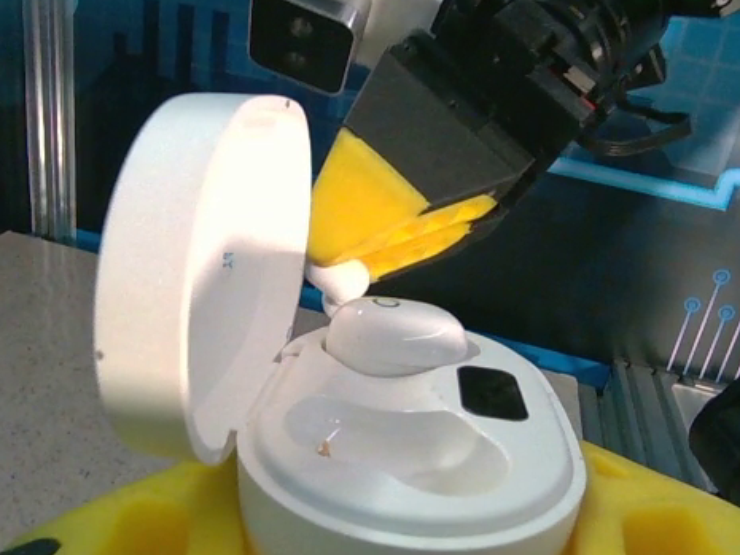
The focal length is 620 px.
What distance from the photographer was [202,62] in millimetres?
714

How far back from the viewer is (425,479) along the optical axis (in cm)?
6.2

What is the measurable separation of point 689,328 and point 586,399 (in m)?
0.149

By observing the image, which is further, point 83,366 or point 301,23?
point 83,366

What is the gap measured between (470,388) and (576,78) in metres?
0.144

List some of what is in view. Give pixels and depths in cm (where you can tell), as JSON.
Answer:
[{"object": "lid", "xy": [196, 291]}, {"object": "white charging case", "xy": [417, 482], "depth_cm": 6.1}]

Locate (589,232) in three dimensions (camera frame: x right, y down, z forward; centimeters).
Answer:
(24.1, -4.9, 66.7)

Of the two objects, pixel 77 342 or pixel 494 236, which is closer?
pixel 77 342

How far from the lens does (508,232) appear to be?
690mm

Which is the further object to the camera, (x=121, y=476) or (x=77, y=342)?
(x=77, y=342)

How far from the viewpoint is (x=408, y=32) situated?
23.1cm

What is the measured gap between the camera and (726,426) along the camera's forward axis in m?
0.372

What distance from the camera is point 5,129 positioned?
0.736m

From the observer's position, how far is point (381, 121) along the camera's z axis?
185 mm

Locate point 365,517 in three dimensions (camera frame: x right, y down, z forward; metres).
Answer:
(0.000, 0.022, 0.056)

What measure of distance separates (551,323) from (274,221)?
2.183 feet

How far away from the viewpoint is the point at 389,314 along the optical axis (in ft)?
0.288

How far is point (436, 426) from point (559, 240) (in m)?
0.647
